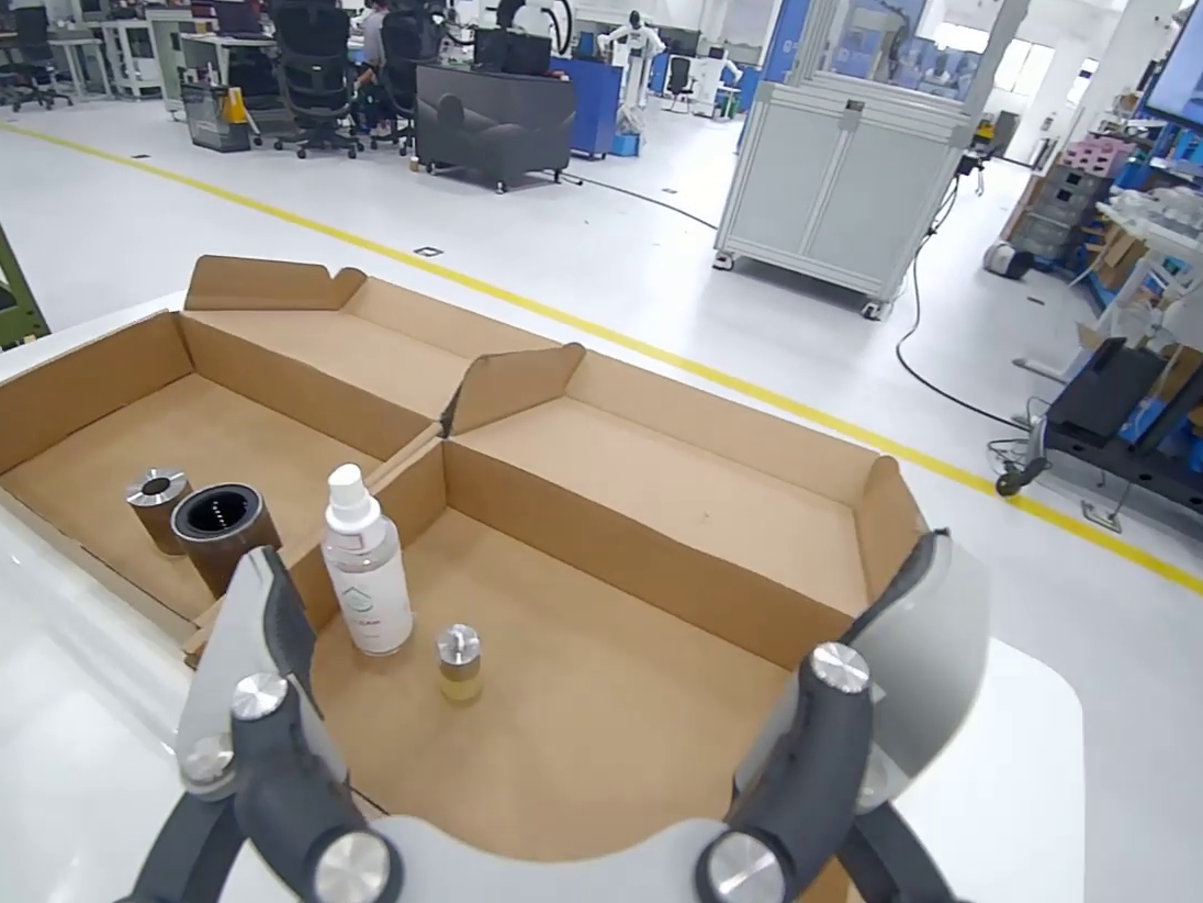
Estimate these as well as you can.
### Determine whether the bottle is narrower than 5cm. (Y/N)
Y

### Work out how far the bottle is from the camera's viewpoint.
The bottle lies at roughly 27.8cm from the camera.

